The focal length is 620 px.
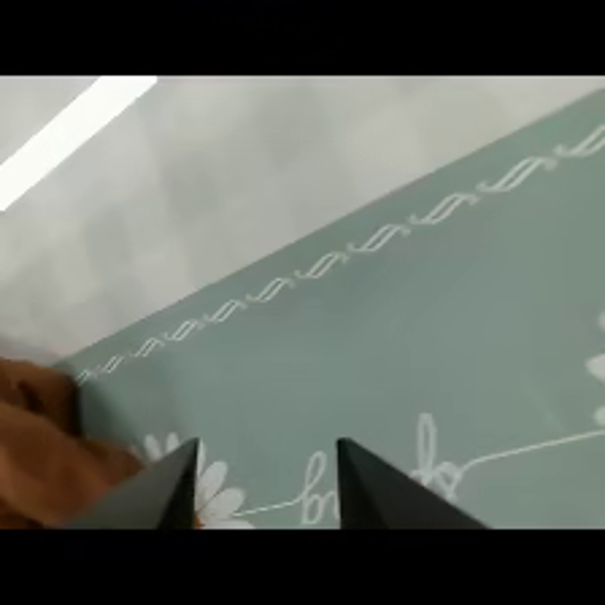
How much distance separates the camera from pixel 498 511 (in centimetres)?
28.1

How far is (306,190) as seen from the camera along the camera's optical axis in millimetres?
335

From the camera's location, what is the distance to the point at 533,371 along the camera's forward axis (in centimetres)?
27.2

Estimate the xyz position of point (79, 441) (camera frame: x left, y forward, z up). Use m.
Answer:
(0.127, 0.430, -0.073)

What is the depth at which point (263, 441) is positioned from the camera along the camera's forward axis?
356 mm

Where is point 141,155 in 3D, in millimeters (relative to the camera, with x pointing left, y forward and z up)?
(78, 401, 117)

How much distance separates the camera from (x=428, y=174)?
0.298 meters

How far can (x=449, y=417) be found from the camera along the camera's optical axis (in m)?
0.293

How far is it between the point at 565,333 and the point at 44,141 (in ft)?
1.221

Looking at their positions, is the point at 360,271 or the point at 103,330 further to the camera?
the point at 103,330

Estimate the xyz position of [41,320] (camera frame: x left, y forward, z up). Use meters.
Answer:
(0.165, 0.463, 0.012)

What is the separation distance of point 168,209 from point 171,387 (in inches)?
4.44

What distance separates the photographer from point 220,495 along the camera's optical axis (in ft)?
1.231

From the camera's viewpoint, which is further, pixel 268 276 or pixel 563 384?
pixel 268 276

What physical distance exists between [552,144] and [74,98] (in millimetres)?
316

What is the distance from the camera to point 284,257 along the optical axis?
344 millimetres

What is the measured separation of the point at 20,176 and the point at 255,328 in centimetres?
24.2

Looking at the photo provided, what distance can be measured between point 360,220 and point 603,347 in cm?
12.7

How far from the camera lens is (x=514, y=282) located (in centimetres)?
27.6

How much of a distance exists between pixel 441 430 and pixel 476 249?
0.087 meters

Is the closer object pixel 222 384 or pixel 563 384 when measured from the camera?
pixel 563 384
